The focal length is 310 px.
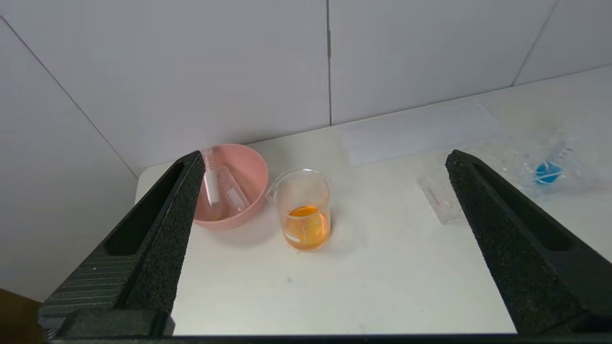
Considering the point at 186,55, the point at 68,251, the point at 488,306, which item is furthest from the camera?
the point at 68,251

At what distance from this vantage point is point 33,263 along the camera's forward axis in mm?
741

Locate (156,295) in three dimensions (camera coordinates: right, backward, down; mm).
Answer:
(-38, -80, 33)

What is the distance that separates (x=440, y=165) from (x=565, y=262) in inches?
19.80

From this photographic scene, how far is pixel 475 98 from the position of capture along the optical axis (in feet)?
2.071

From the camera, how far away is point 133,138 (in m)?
0.541

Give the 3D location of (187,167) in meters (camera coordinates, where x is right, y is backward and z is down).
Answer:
(-0.040, -0.107, -0.001)

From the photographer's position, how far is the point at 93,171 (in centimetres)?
57.2

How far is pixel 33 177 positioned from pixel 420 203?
0.681 metres

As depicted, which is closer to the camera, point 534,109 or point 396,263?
point 396,263

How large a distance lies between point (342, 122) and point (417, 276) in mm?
325

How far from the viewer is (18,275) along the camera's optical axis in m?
0.767

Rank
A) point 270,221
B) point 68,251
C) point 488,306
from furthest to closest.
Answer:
point 68,251 → point 270,221 → point 488,306

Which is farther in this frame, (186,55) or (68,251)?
(68,251)

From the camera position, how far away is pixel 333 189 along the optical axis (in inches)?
20.84

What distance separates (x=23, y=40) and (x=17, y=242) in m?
0.503

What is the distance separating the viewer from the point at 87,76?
0.442m

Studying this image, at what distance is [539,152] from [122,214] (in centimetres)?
84.1

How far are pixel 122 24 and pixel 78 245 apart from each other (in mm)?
581

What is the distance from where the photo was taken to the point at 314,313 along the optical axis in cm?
41.1

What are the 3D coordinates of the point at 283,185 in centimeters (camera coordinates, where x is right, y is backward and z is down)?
(-2.7, -43.6, 2.2)

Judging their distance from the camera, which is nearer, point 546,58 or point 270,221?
point 270,221

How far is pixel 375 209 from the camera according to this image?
19.64 inches
